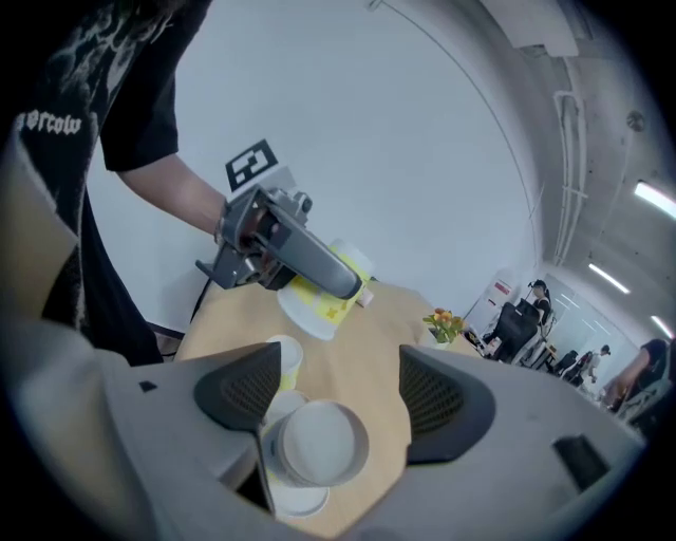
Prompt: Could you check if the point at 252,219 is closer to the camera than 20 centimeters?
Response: Yes.

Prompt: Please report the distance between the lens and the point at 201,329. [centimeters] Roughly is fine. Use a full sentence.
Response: From where the picture was taken, the point at 201,329 is about 22 centimeters away.

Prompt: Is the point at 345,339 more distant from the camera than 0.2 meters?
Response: Yes.

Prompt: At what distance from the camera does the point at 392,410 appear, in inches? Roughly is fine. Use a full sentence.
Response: In camera coordinates, the point at 392,410 has a depth of 9 inches.

